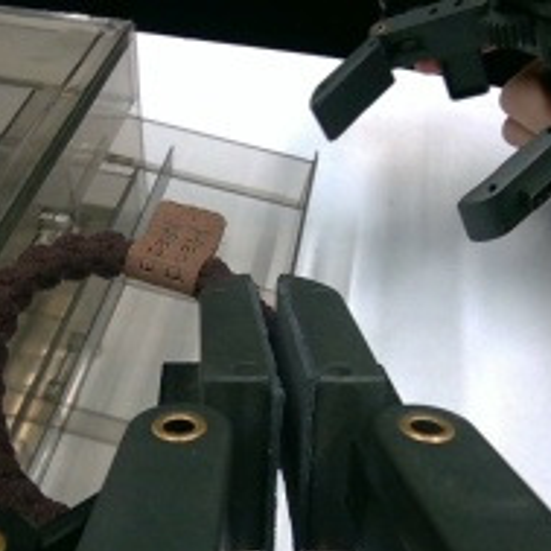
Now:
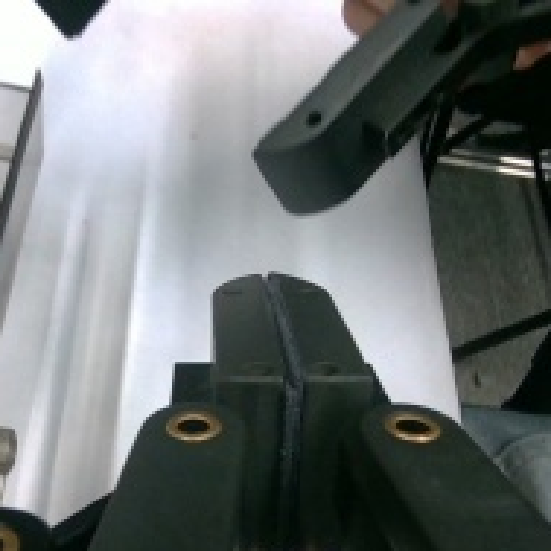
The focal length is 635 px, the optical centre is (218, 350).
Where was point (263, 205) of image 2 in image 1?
[438, 251]
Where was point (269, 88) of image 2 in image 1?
[443, 175]
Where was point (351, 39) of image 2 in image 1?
[512, 149]
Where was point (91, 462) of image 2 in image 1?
hidden
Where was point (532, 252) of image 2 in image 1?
out of view
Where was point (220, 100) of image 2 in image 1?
[407, 181]
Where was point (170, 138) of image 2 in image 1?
[372, 203]
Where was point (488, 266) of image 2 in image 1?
out of view
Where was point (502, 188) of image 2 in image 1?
out of view
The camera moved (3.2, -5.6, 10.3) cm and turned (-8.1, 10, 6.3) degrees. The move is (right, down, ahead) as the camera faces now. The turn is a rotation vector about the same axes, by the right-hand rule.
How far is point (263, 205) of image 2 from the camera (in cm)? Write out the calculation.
In image 1: (438, 251)
Lens distortion: small
With the camera's turn undone = (438, 251) rotated by (8.1, -10, -6.3) degrees = (308, 145)
Parallax in y = 145 - 205 = -60 px
Pixels from centre = 145 - 350 = -205 px
Depth = (focal length * move down - pixels from centre * move ahead) / parallax = (635 * (-5.6) - (-205) * 10.3) / (-60) = (-3556 - (-2111.5)) / (-60) = -1444.5 / (-60) = 24.1 cm
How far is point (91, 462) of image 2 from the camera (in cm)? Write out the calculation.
In image 1: hidden, so can't triangulate
Estimated depth ≈ 18.1 cm
